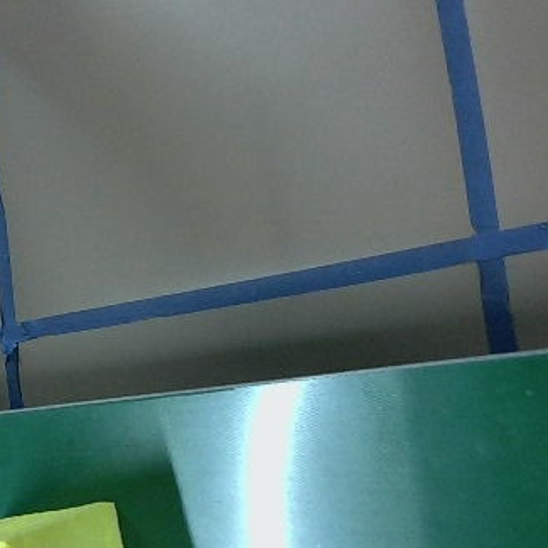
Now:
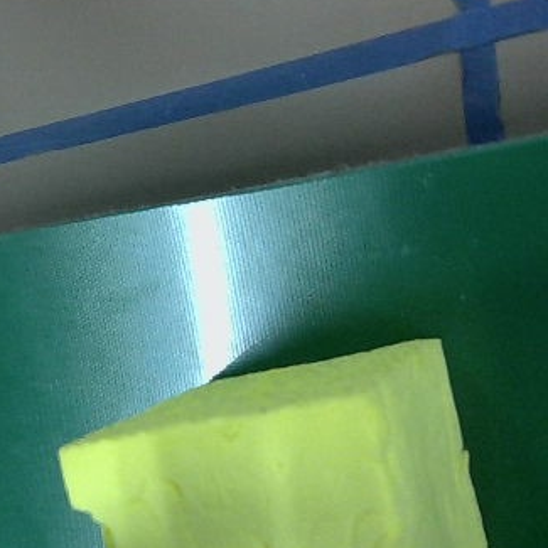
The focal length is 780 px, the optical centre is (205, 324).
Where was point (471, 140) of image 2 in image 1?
[488, 327]
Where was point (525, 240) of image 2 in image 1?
[523, 422]
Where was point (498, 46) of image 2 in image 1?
[506, 260]
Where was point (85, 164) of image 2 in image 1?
[184, 329]
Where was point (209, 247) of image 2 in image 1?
[296, 414]
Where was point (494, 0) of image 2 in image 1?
[502, 226]
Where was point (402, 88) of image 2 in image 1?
[434, 286]
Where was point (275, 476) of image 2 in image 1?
moved
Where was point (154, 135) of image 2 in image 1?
[241, 310]
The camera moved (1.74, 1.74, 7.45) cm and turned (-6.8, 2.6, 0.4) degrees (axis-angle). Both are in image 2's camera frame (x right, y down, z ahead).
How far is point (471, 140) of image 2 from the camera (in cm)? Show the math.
Same point in image 1: (488, 327)
Lens distortion: small
Without the rotation = (488, 327) rotated by (6.8, -2.6, -0.4) degrees = (450, 233)
Disparity in y = 233 - 140 = 93 px
Pixels from centre = 233 - 324 = -91 px
Depth = (focal length × move down - pixels from centre × move ahead) / disparity = (780 × 1.74 - (-91) × 7.45) / 93 = (1357.2 - (-677.95)) / 93 = 2035.15 / 93 = 21.9 cm
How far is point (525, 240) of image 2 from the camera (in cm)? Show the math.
Same point in image 1: (523, 422)
Lens distortion: small
Without the rotation = (523, 422) rotated by (6.8, -2.6, -0.4) degrees = (481, 326)
Disparity in y = 326 - 240 = 86 px
Pixels from centre = 326 - 324 = 2 px
Depth = (focal length × move down - pixels from centre × move ahead) / disparity = (780 × 1.74 - 2 × 7.45) / 86 = (1357.2 - 14.9) / 86 = 1342.3 / 86 = 15.6 cm
